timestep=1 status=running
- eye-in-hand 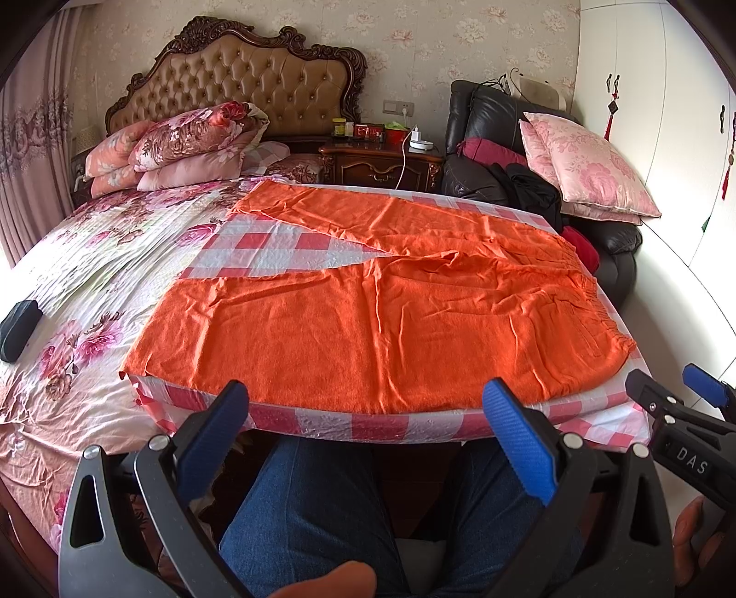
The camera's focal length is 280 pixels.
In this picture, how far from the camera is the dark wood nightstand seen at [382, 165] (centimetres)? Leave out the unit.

119.5

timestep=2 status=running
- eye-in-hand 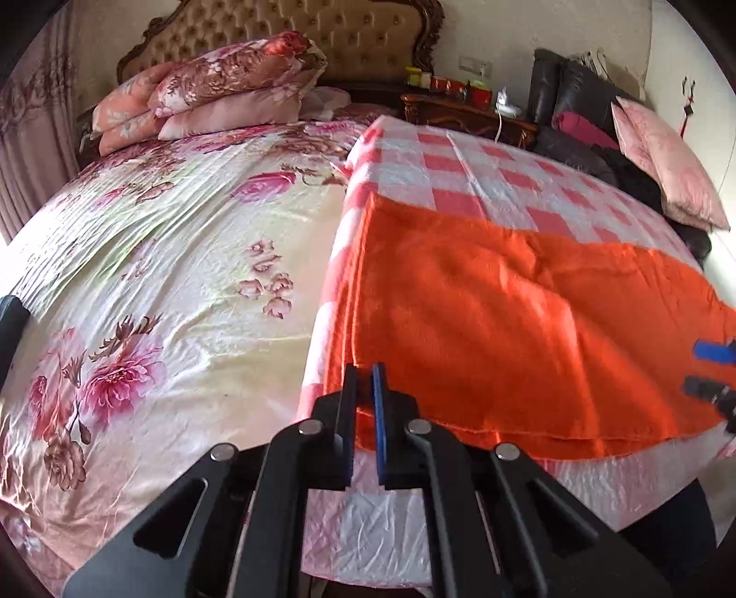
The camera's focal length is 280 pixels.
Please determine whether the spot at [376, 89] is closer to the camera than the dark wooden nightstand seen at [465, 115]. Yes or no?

no

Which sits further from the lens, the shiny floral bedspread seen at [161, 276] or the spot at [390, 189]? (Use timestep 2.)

shiny floral bedspread seen at [161, 276]

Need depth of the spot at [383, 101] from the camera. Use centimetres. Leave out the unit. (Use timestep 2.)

111.9

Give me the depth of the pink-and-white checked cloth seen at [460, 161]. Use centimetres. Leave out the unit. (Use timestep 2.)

35.0

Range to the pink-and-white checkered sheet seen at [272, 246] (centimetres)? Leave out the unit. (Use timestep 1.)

47.2

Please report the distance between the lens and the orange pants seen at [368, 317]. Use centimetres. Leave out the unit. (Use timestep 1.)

35.7

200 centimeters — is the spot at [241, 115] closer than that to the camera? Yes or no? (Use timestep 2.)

yes

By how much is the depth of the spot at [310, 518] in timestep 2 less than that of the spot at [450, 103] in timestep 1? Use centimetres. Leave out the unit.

107.8

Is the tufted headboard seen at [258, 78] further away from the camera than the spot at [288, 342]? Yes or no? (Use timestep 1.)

yes

